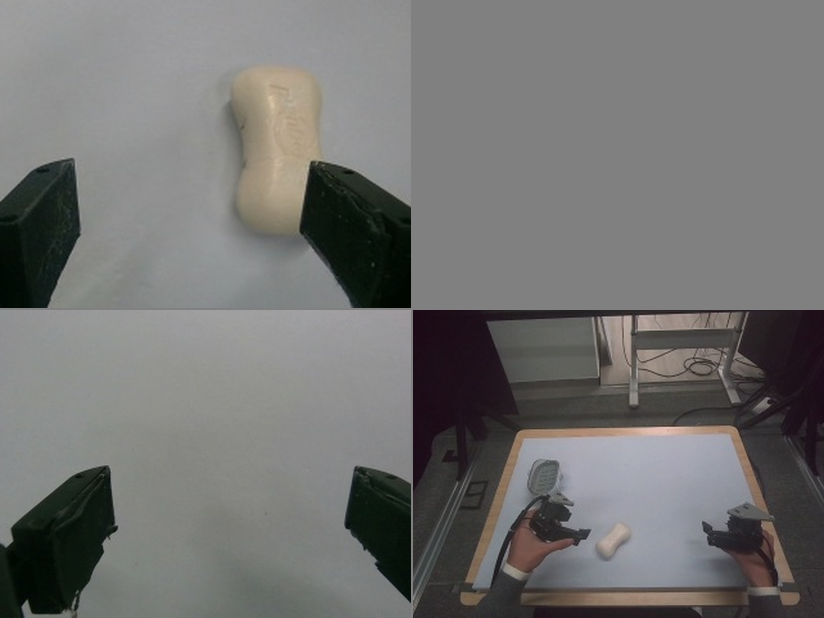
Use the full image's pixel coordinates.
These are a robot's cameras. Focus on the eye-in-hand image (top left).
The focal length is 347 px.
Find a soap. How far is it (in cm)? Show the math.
Position in the image: (276, 144)
Edges: (276, 66), (276, 233)
Span in pixels = 233 - 66 = 167 px
Real span: about 8.8 cm
Distance = focal length * real span / span in pixels = 347 * 8.8 / 167 = 18.3 cm
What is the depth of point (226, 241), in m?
0.18
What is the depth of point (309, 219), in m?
0.10
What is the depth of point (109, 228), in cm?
18.0
